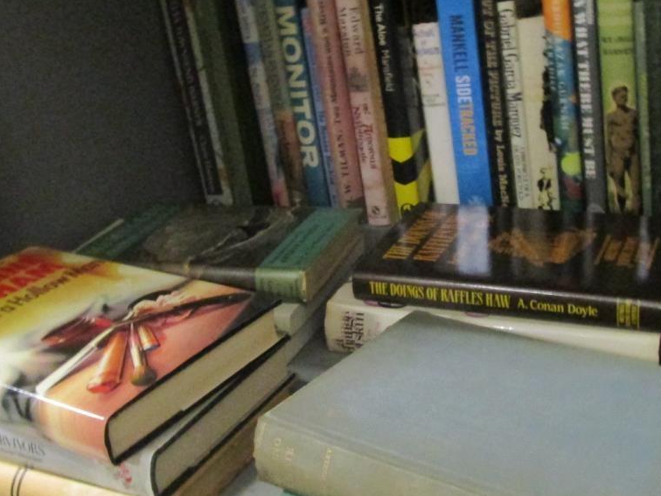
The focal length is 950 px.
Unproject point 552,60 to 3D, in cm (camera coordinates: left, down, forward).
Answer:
(-19, -16, 81)

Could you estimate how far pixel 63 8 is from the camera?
0.90m

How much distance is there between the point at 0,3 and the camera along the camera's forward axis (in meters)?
0.84

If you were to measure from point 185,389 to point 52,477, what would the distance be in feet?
0.34

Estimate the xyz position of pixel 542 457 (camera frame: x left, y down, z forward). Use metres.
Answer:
(-0.12, 0.12, 0.53)

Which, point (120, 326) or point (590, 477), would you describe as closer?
point (590, 477)

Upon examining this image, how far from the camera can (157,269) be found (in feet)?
2.72

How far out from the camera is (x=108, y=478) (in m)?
0.61

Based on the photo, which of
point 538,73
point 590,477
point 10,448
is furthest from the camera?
point 538,73

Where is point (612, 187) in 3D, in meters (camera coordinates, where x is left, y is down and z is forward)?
(-0.25, -0.05, 0.83)

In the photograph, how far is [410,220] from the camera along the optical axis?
84 cm

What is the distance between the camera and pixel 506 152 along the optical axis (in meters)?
0.87

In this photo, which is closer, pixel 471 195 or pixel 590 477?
pixel 590 477

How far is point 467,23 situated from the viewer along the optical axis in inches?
33.0

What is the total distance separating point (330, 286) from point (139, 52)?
35cm

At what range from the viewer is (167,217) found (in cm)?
94

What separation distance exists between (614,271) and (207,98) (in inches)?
18.8

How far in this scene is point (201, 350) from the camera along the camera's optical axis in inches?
25.3

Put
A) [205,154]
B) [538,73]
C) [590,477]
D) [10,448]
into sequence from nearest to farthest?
[590,477] < [10,448] < [538,73] < [205,154]

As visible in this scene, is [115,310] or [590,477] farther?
[115,310]

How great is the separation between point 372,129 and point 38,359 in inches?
15.8

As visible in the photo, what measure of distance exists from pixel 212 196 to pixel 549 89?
39cm

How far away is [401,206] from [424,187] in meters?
0.03
